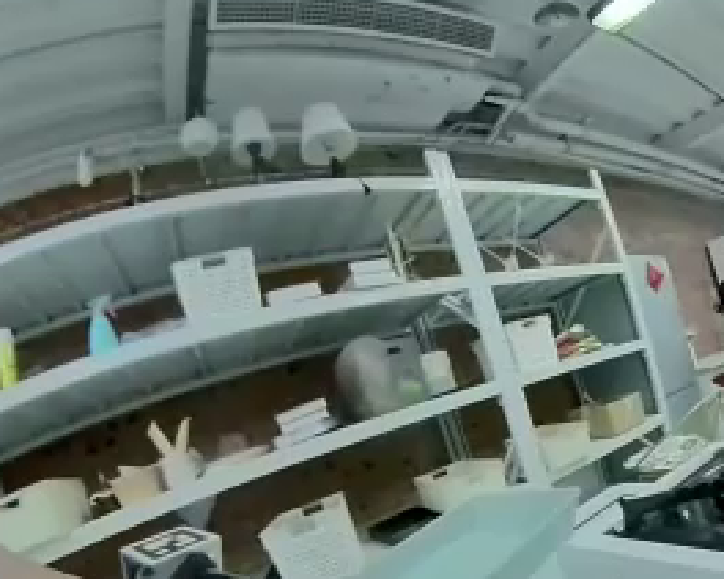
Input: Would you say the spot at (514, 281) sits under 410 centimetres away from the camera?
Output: yep
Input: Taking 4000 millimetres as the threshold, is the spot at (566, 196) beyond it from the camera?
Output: nope
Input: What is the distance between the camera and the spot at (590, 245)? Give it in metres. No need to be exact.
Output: 2.95 metres
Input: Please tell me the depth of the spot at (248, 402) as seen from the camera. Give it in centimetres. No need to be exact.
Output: 185 centimetres
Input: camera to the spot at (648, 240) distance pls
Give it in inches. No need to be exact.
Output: 129 inches
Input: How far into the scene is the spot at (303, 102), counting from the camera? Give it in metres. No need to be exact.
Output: 2.21 metres
